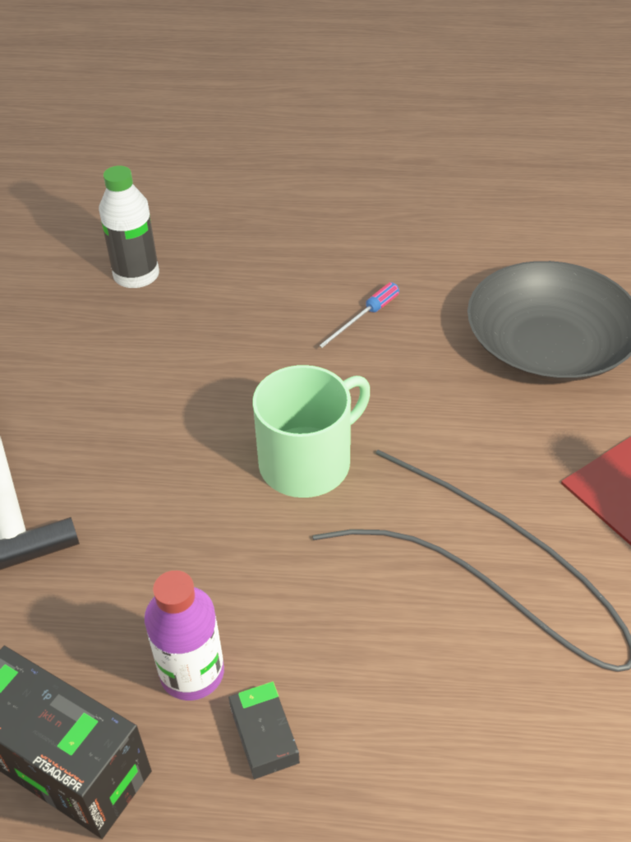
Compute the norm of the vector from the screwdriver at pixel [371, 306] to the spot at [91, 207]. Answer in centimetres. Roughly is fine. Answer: 41 cm
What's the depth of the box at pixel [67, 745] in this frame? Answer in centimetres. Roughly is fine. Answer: 73 cm
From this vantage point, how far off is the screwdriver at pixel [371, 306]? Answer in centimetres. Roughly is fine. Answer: 115 cm
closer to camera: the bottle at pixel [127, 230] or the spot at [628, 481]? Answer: The spot at [628, 481]
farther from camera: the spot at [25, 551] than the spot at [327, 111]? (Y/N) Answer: N
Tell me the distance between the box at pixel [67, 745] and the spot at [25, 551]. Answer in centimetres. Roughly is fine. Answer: 24 cm
